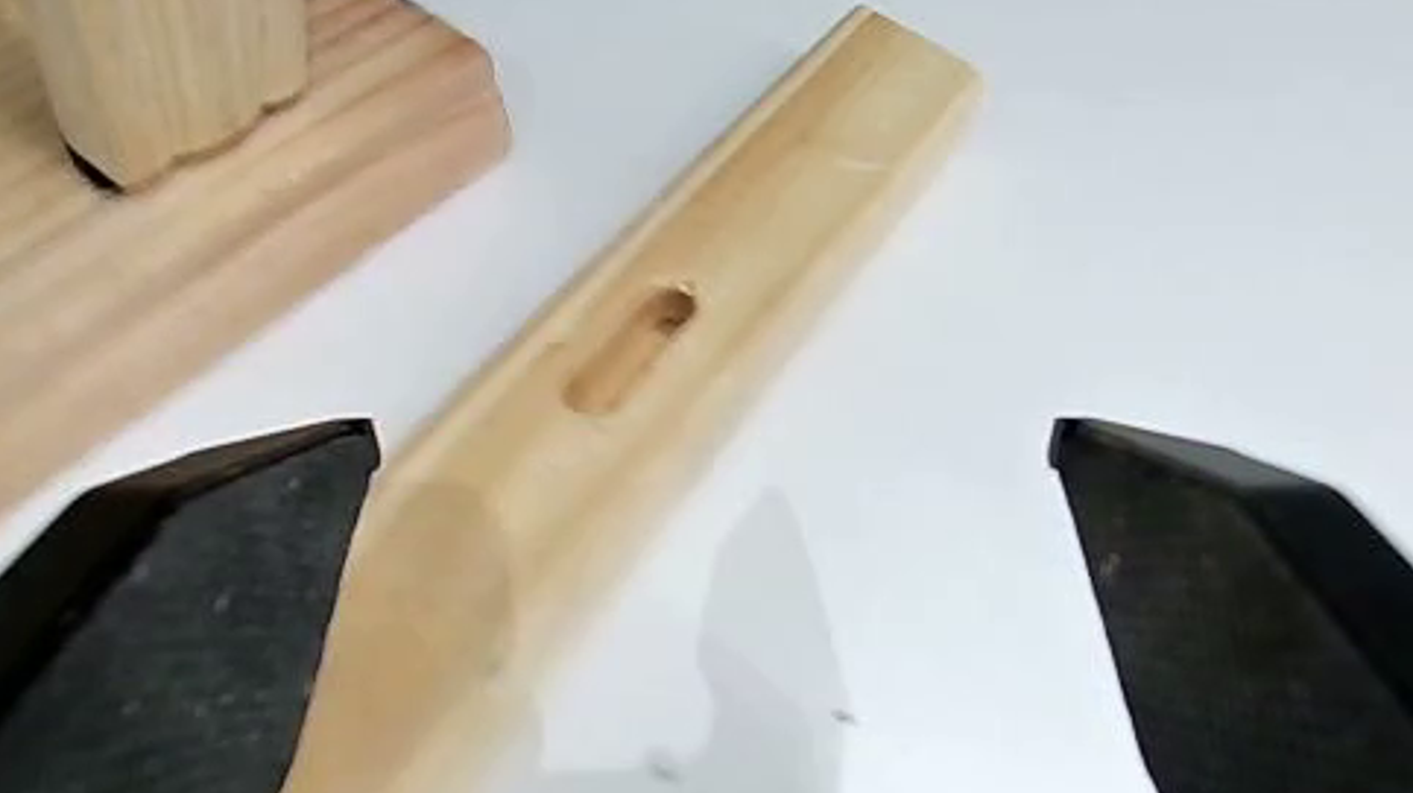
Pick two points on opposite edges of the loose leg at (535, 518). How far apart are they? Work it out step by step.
Real size ~ 4.1 cm
Endpoints: (419, 432), (621, 582)
Size in the image = sqrt((621 - 419)**2 + (582 - 432)**2) = 252 px
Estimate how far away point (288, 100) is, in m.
0.17
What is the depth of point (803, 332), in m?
0.18
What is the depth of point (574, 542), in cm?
13.7
